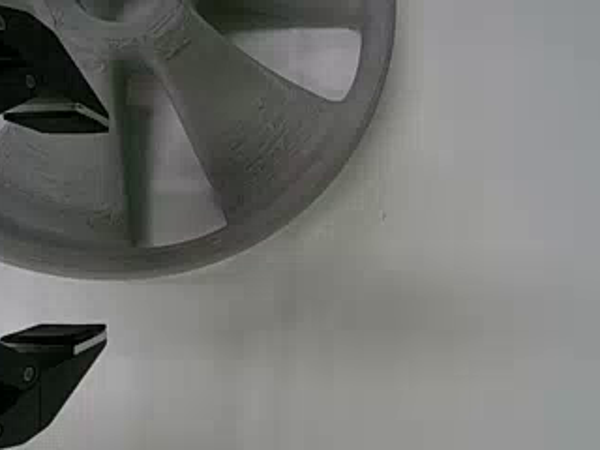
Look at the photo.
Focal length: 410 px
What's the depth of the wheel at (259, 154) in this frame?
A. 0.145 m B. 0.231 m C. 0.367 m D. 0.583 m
B.
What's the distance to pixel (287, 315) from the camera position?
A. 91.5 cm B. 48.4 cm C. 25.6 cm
C.
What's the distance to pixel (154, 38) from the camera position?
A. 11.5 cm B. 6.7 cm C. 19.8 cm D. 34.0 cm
C.
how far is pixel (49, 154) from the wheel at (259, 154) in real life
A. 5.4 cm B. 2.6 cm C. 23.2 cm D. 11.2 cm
D.
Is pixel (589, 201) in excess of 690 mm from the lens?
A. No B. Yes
A.
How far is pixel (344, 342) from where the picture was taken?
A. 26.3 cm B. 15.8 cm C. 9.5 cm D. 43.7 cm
A.
